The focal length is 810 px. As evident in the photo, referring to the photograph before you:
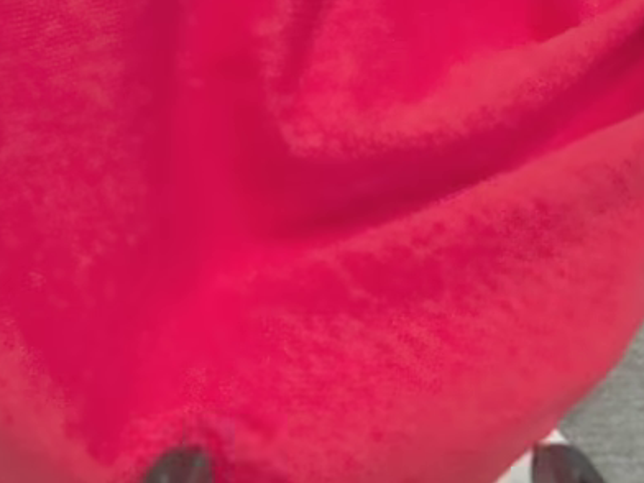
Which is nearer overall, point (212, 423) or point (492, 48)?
point (212, 423)

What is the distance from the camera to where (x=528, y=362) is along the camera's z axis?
0.115 m

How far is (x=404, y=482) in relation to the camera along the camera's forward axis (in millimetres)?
109

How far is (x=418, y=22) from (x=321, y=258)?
0.045 metres

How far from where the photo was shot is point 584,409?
0.415 feet

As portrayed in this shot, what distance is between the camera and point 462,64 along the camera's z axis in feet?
0.455

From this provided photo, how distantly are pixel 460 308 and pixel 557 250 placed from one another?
1.7 centimetres

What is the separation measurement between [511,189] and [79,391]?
2.67 inches

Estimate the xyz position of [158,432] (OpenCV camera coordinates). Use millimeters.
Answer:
(-23, 27, 114)

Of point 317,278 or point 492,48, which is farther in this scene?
point 492,48

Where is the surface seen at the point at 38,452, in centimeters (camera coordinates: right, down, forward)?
(-3.8, 2.8, 10.7)

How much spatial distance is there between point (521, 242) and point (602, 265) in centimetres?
1.3

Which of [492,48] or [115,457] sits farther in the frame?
[492,48]

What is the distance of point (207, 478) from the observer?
0.327 ft

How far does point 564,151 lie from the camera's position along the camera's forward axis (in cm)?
12.3

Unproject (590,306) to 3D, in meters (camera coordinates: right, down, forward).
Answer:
(0.040, 0.009, 0.119)

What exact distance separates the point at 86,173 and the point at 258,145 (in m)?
0.025

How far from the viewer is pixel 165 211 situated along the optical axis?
0.394ft

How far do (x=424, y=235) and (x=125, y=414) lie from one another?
5.0 centimetres

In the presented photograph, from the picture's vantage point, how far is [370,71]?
5.30 inches

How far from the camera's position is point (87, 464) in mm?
109
